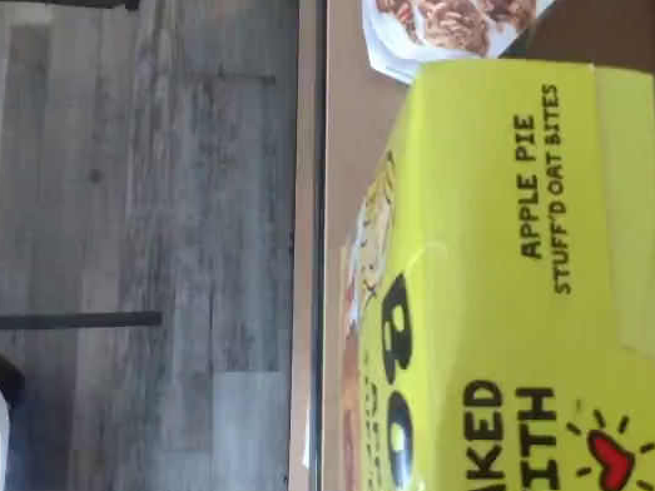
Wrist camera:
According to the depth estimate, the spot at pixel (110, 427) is 96.1cm from the camera.
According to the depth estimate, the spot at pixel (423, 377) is 13.3cm from the camera.
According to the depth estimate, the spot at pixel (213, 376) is 98.6cm from the camera.
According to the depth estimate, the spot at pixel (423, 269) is 13.7cm from the camera.
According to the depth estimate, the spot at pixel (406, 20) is 27.6cm from the camera.
